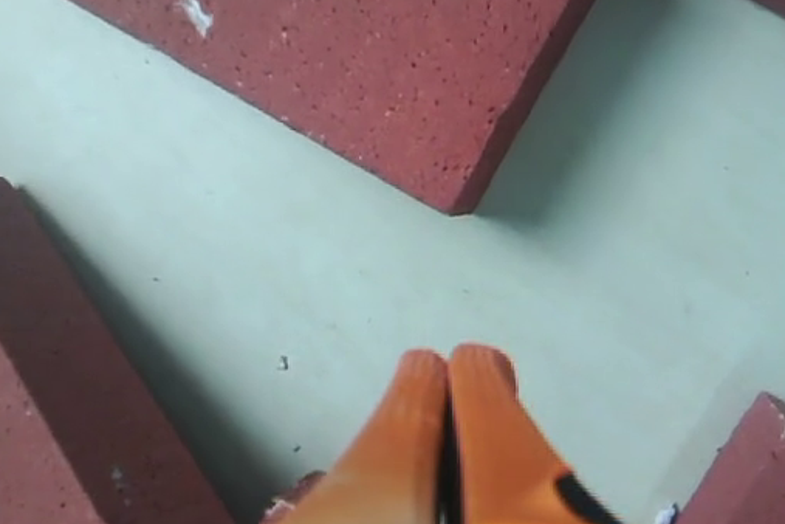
**Would lining up on the red brick seen at column 397, row 5 mean heading right? True or false?**
false

**How far must you still advance to be level with the red brick seen at column 397, row 5? I need it in inches. Just the number.**
6.7

